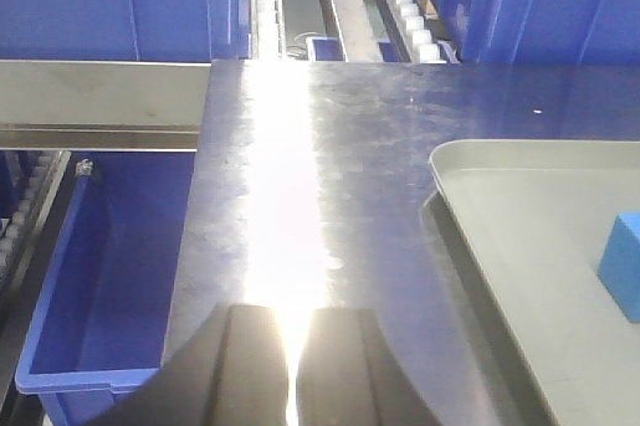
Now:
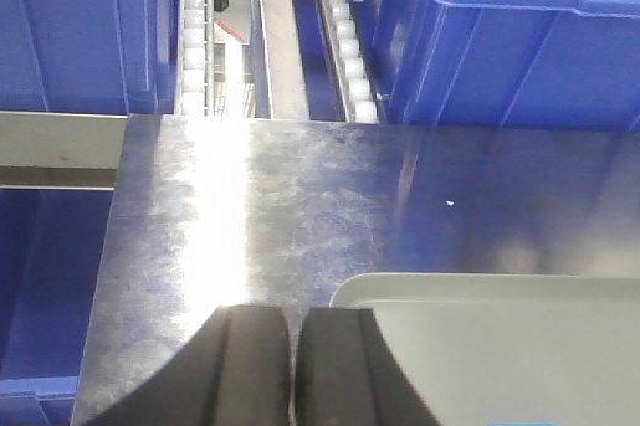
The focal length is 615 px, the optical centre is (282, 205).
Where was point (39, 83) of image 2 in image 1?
[130, 32]
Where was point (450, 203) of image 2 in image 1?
[538, 111]
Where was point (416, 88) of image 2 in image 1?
[491, 24]
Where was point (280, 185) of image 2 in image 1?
[362, 101]
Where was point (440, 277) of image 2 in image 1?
[539, 144]
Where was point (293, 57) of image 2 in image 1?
[365, 20]
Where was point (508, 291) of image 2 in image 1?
[614, 159]
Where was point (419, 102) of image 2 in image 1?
[495, 38]
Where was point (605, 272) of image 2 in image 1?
out of view
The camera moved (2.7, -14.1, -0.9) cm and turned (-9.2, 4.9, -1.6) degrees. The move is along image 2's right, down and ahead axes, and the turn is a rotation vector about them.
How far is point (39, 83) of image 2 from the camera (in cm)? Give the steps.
In image 1: (130, 32)
Lens distortion: small
With the camera's turn undone = (130, 32) rotated by (9.2, -4.9, 1.6) degrees = (68, -92)
Shift in y = -92 - 83 = -175 px
Pixels from centre = -92 - 205 = -297 px
Depth = (focal length * move down - pixels from centre * move ahead) / shift = (615 * (-14.1) - (-297) * (-0.9)) / (-175) = (-8671.5 - 267.3) / (-175) = -8938.8 / (-175) = 51.1 cm
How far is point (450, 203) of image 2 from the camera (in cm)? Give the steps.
In image 1: (538, 111)
Lens distortion: small
With the camera's turn undone = (538, 111) rotated by (9.2, -4.9, 1.6) degrees = (490, 18)
Shift in y = 18 - 203 = -185 px
Pixels from centre = 18 - 205 = -187 px
Depth = (focal length * move down - pixels from centre * move ahead) / shift = (615 * (-14.1) - (-187) * (-0.9)) / (-185) = (-8671.5 - 168.3) / (-185) = -8839.8 / (-185) = 47.8 cm
